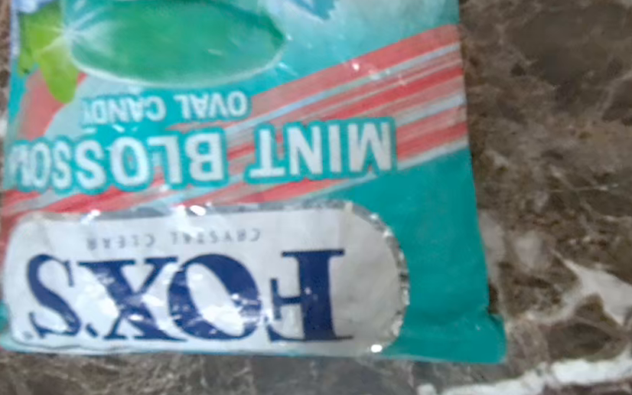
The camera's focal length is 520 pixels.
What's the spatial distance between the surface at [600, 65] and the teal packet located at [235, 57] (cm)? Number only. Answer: 8.3
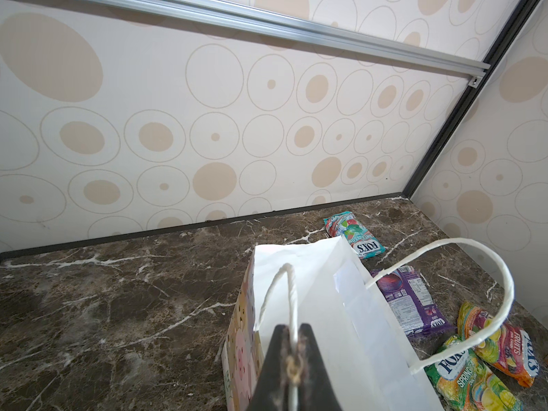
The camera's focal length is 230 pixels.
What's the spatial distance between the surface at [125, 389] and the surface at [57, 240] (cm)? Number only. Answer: 34.7
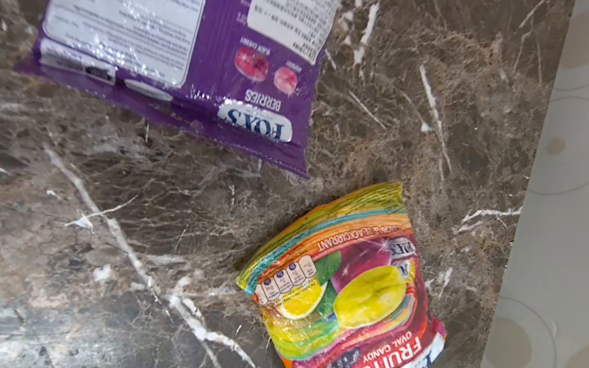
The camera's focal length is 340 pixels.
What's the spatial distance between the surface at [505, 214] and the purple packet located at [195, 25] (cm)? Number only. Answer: 32.4
